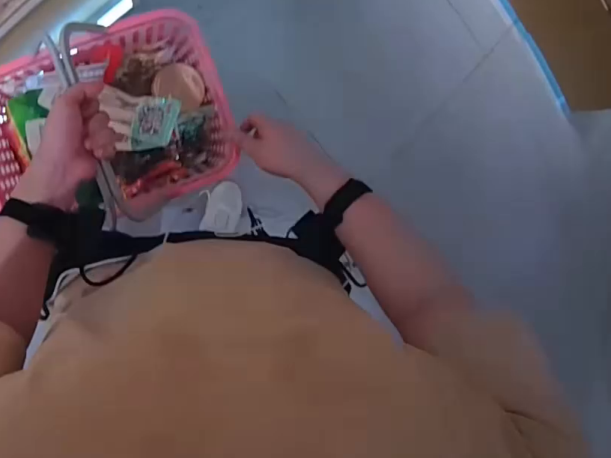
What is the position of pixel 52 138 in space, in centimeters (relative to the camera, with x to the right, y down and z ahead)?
(-26.5, -9.6, 42.8)

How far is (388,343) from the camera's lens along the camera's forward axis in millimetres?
333

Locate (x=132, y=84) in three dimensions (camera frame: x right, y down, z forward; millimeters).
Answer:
(-278, -240, 695)

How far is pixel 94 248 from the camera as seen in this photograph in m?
0.512

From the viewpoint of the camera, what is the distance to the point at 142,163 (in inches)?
26.36

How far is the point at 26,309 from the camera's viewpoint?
0.384 meters

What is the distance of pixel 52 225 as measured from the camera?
1.444 feet

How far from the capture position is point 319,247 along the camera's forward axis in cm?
55.8

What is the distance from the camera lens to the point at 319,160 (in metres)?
0.555

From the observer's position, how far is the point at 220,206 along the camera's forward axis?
1421 millimetres

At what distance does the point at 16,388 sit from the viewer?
231mm
